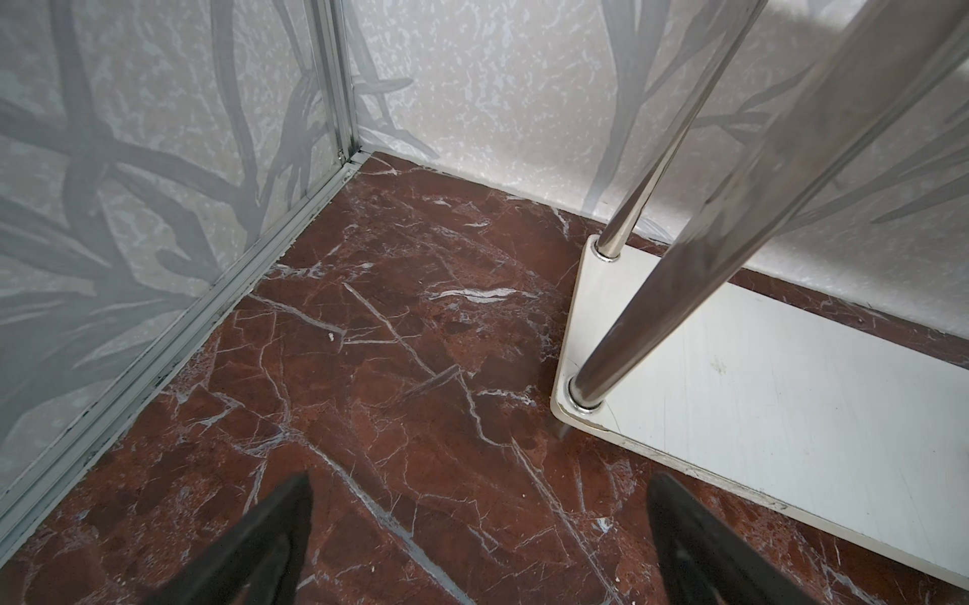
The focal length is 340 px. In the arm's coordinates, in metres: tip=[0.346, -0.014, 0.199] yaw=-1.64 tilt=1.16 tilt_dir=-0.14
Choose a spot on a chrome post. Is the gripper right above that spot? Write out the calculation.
Chrome post: at (775, 181)
Spot straight below the gripper: (434, 560)
Offset right in the picture ≈ 0.089 m
Offset up in the picture ≈ 0.078 m
Picture right, in the arm's axes = (cos(yaw), sin(yaw)) = (cos(-1.64), sin(-1.64)) = (-0.069, -0.998)
Picture up, in the arm's axes = (-sin(yaw), cos(yaw)) = (0.998, -0.069)
Move = offset right × picture right + offset up × picture up = 0.089 × (-0.069, -0.998) + 0.078 × (0.998, -0.069) = (0.072, -0.094) m
Goal = tip + move = (0.346, -0.014) + (0.072, -0.094) = (0.418, -0.108) m
Length of the move = √(0.072² + (-0.094)²) = 0.118 m
Lined up (within 0.02 m)? 0.118 ≥ 0.02, so no
